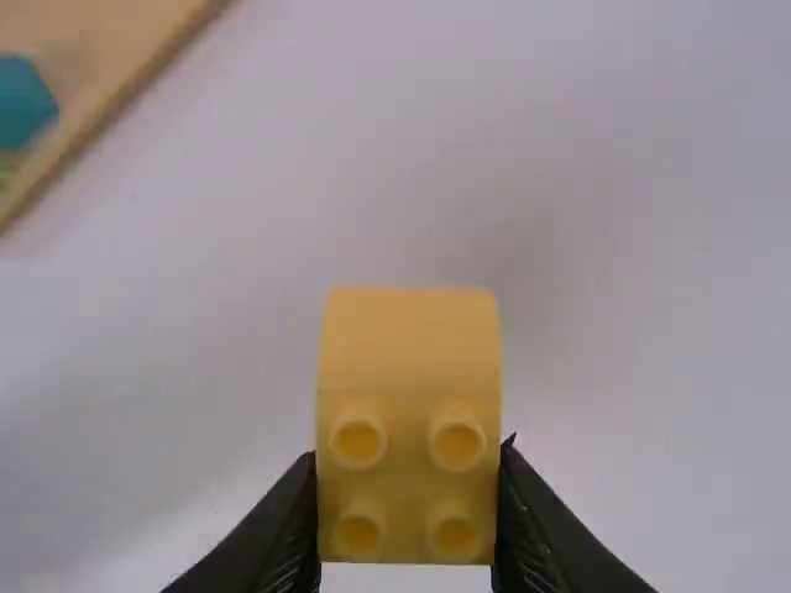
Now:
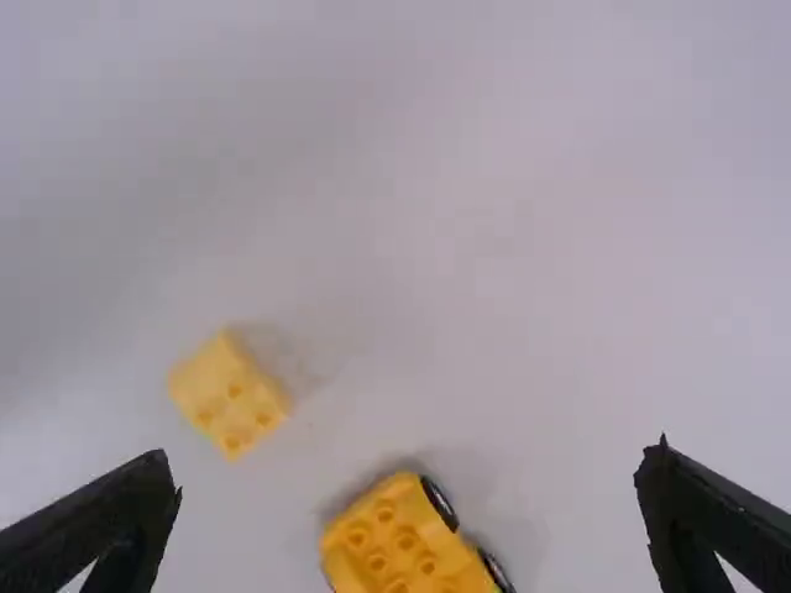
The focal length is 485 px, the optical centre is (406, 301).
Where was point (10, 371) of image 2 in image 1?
[151, 518]
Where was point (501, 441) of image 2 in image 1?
out of view
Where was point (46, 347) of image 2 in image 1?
[178, 500]
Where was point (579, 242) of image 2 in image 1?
[759, 441]
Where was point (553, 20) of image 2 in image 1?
[723, 161]
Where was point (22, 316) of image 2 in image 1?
[161, 470]
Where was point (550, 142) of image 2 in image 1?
[718, 313]
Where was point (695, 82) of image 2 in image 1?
out of view
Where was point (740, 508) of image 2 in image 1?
on the gripper
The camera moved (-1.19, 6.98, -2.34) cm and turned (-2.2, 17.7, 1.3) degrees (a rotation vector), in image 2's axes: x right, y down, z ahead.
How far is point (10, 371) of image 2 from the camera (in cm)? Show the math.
Match in image 1: (151, 518)
Lens distortion: small
With the camera's turn undone = (151, 518) rotated by (2.2, -17.7, -1.3) degrees = (-71, 557)
Disparity in y = 557 − 371 = 186 px
Pixels from centre = 557 − 301 = 256 px
Depth = (focal length × move down − pixels from centre × move ahead) / disparity = (485 × 6.98 − 256 × (-2.34)) / 186 = (3385.3 − (-599.04)) / 186 = 3984.34 / 186 = 21.4 cm
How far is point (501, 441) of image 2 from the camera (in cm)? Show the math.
Match in image 1: out of view, so can't triangulate
Depth by eye ≈ 23.8 cm
